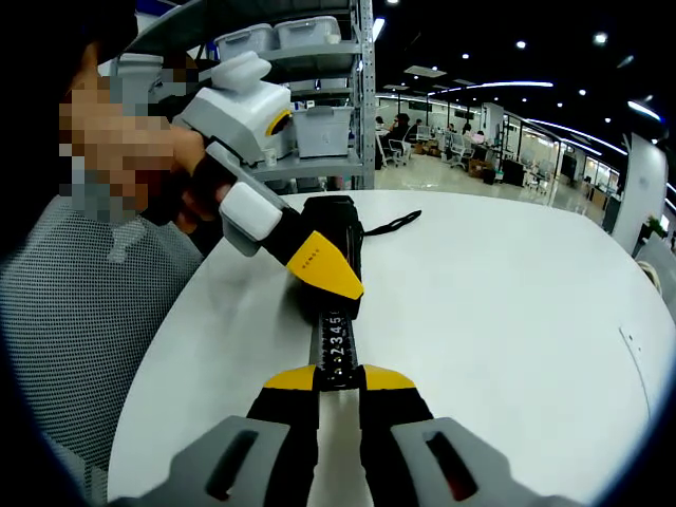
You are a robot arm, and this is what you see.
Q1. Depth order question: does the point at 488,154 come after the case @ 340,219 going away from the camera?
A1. Yes

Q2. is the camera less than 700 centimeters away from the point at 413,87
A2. Yes

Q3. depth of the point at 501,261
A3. 24 centimeters

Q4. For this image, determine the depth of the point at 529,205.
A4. 45 centimeters

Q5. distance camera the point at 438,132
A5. 465 centimeters

